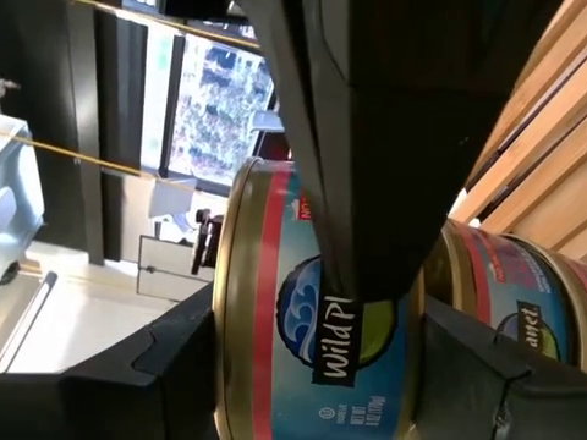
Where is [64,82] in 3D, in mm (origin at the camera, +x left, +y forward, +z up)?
(1924, 3215, 1154)

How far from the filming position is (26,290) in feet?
11.993

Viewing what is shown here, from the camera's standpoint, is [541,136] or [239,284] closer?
[239,284]

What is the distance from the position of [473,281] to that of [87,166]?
4142 mm

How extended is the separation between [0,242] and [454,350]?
4046mm

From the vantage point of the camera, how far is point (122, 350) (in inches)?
2.43

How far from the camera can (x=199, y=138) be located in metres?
3.522

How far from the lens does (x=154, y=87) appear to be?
3.227 meters

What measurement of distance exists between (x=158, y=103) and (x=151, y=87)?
0.141 metres

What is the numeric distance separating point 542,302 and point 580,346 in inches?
0.58

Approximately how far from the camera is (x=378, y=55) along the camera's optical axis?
44 mm

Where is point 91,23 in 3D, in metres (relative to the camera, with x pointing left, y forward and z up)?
(1.543, 2.932, 1.495)

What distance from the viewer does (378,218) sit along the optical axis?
0.205 ft

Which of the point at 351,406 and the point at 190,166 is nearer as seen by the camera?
the point at 351,406

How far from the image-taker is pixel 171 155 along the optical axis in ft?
11.931

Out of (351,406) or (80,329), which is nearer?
(351,406)

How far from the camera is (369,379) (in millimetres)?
83

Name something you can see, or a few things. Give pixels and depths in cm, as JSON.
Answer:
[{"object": "gold-rimmed Wild Planet can", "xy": [295, 330], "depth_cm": 8.5}]
